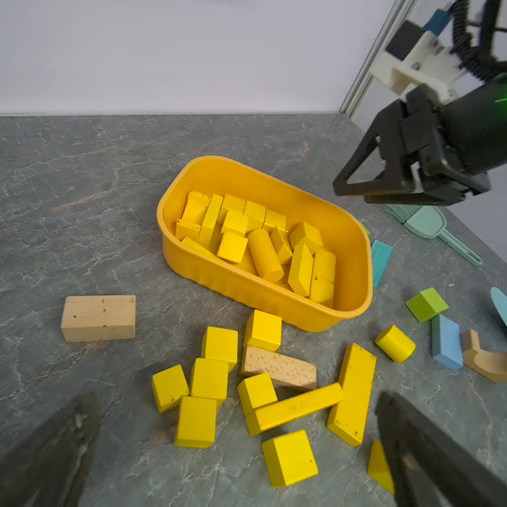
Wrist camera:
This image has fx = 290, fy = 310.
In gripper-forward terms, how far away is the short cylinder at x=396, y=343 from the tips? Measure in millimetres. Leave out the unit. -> 176
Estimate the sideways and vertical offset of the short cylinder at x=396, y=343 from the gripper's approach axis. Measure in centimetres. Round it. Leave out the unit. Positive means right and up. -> (18, -14)
